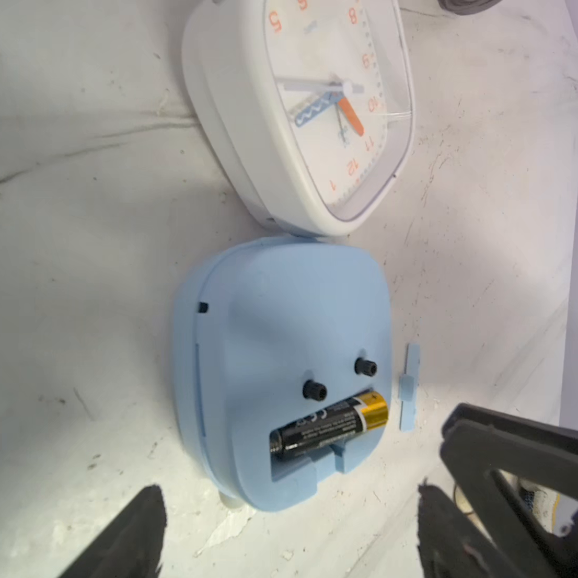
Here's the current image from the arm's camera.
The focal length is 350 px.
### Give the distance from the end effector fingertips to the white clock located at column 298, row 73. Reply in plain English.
Distance from the fingertips to the white clock located at column 298, row 73: 13.1 cm.

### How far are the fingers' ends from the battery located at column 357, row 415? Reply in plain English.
From the end effector fingertips to the battery located at column 357, row 415 it is 5.1 cm.

